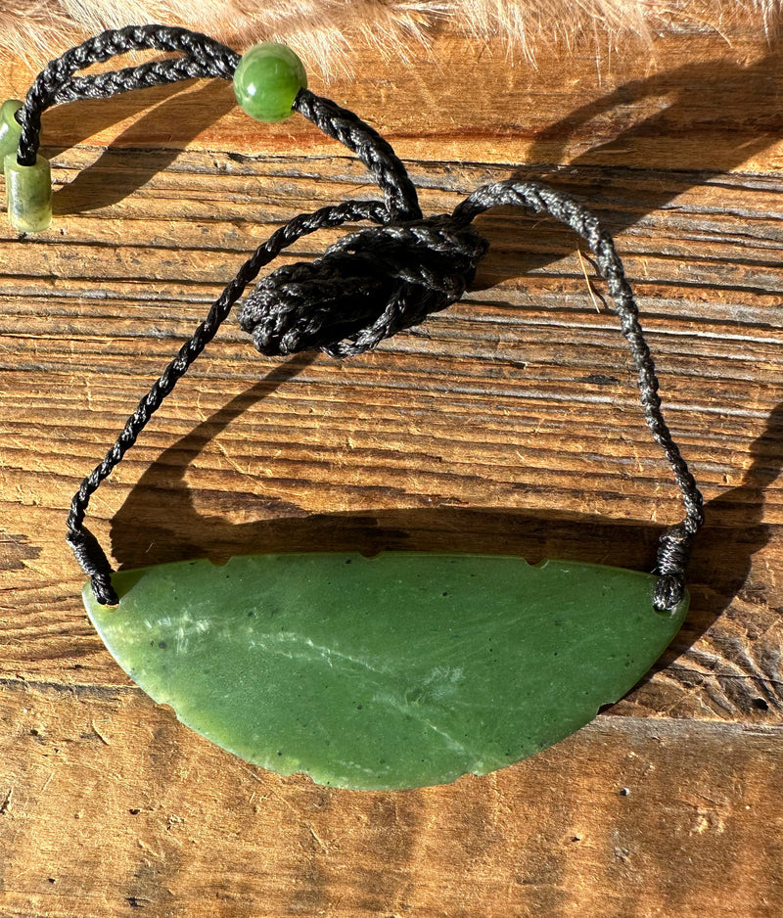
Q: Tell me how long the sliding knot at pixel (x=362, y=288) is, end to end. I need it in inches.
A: I'd guess 1.3 in.
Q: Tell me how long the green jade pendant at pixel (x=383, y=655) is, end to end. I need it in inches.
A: I'd guess 2.9 in.
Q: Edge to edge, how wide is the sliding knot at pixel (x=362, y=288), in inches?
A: Close to 0.5 in.
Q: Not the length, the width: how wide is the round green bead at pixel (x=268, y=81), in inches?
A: 0.4 in wide.
